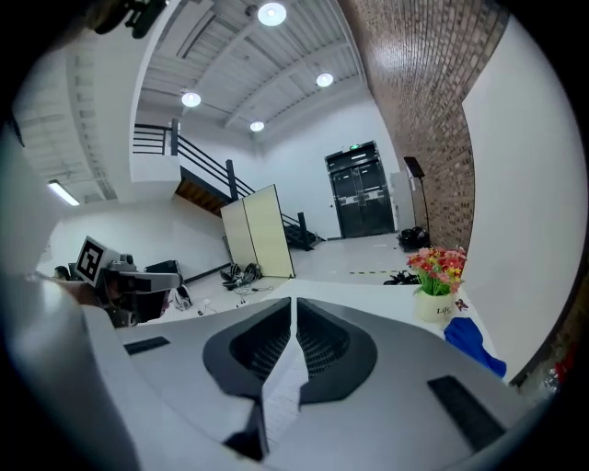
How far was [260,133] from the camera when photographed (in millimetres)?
5951

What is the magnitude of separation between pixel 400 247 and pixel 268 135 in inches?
277.07

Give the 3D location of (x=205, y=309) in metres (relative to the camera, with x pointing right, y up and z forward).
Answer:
(-1.469, -1.289, 1.899)

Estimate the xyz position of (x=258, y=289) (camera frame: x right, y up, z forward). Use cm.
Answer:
(-67.4, -107.5, 244.7)

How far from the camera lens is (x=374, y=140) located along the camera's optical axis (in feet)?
12.77

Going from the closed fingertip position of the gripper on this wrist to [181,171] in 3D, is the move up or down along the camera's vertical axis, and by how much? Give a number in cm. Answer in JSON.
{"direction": "up", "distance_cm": 154.0}

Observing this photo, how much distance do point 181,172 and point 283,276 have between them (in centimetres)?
346.9

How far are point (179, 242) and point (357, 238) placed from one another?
5.83 m

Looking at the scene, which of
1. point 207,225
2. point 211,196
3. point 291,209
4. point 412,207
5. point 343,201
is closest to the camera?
point 412,207

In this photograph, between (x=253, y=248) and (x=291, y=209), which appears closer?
(x=253, y=248)

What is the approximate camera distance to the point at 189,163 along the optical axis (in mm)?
3516

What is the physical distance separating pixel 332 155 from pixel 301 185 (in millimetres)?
1721

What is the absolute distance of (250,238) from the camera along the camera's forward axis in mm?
3001

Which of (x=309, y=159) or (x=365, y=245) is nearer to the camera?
(x=365, y=245)

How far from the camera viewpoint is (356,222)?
489.9 cm

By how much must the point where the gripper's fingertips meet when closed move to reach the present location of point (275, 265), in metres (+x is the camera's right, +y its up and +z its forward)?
(-0.375, -0.636, 2.698)

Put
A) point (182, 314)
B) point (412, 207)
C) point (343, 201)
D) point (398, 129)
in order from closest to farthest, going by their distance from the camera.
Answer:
point (182, 314), point (398, 129), point (412, 207), point (343, 201)

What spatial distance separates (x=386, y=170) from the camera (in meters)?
3.95

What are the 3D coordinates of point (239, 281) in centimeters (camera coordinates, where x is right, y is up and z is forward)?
(-114.5, -105.2, 271.7)

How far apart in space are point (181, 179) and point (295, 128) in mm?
4930

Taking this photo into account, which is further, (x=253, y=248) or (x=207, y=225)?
(x=207, y=225)

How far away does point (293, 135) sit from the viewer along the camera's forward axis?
533.2 centimetres

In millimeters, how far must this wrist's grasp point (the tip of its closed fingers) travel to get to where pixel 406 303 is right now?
489

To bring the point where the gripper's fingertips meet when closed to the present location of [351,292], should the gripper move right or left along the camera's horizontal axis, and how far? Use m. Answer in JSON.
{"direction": "right", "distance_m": 0.242}

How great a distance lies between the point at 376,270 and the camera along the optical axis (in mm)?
2117

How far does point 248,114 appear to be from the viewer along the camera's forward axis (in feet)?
15.45

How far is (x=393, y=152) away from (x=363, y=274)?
4287 mm
